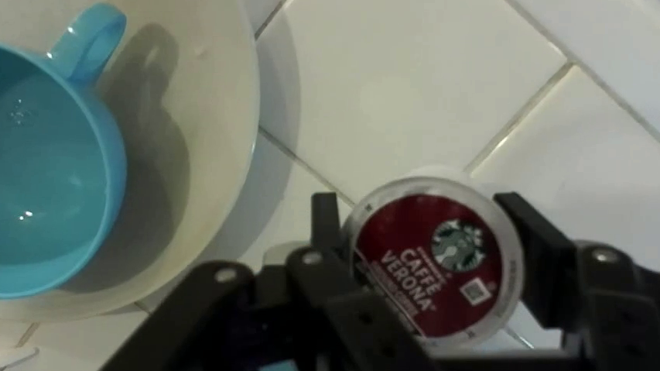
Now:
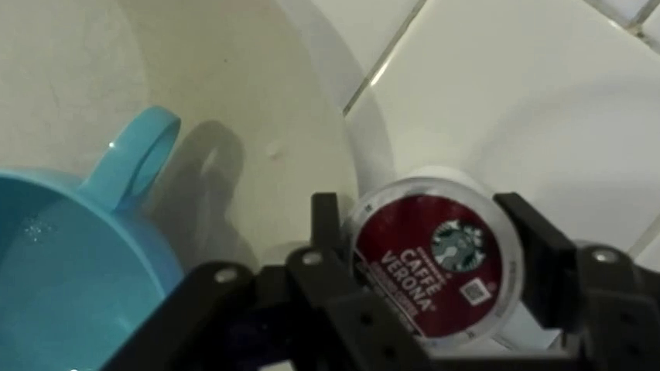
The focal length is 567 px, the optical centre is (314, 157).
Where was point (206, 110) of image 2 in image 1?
[150, 14]
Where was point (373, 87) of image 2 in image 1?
[286, 9]
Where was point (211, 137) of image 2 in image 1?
[153, 37]
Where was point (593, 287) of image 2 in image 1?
on the gripper
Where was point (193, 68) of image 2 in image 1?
out of view
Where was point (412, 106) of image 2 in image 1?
[315, 27]
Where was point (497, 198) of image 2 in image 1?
on the gripper
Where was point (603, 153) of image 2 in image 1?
[459, 78]
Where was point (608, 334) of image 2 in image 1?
on the gripper
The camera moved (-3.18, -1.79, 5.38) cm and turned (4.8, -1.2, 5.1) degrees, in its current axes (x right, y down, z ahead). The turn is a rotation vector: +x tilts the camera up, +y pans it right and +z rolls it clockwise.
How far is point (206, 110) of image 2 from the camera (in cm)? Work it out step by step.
In image 1: (150, 14)
Lens distortion: small
Without the rotation = (150, 14) rotated by (-4.8, 1.2, -5.1) degrees = (156, 78)
Shift in x = 156 - 206 = -50 px
Pixels from centre = 156 - 314 = -158 px
Depth = (focal length × move right - pixels from centre × move ahead) / shift = (567 × (-3.18) - (-158) × 5.38) / (-50) = (-1803.06 - (-850.04)) / (-50) = -953.02 / (-50) = 19.1 cm
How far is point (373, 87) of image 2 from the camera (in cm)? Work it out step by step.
In image 1: (286, 9)
Lens distortion: small
Without the rotation = (286, 9) rotated by (-4.8, 1.2, -5.1) degrees = (288, 61)
Shift in x = 288 - 373 = -85 px
Pixels from centre = 288 - 314 = -26 px
Depth = (focal length × move right - pixels from centre × move ahead) / shift = (567 × (-3.18) - (-26) × 5.38) / (-85) = (-1803.06 - (-139.88)) / (-85) = -1663.18 / (-85) = 19.6 cm
